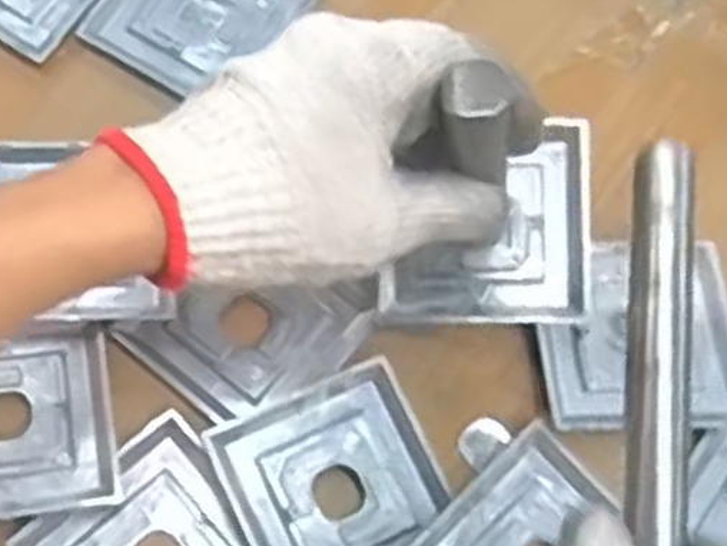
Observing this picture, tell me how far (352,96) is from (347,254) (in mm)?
54

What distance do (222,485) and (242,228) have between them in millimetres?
131

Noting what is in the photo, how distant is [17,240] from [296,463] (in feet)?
0.571

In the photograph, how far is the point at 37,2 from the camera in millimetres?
527

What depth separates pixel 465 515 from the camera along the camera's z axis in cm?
47.3

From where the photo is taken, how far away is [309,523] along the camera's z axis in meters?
0.458

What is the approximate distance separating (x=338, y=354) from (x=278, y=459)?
0.057 metres

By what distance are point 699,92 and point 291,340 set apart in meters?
0.243

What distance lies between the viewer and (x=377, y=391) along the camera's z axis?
0.486 metres

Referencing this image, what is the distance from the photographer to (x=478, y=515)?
1.558 ft

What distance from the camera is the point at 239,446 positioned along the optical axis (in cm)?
45.9

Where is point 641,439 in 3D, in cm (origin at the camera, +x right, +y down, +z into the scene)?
(8.6, 5.2, 36.4)

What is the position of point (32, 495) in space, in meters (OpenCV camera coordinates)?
(-0.137, 0.092, 0.442)

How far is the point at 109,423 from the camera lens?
1.498 ft

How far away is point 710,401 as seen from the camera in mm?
514

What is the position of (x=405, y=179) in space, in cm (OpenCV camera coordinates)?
(1.4, -3.4, 40.7)

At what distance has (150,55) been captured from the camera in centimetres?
53.4

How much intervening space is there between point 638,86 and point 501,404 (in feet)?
0.606
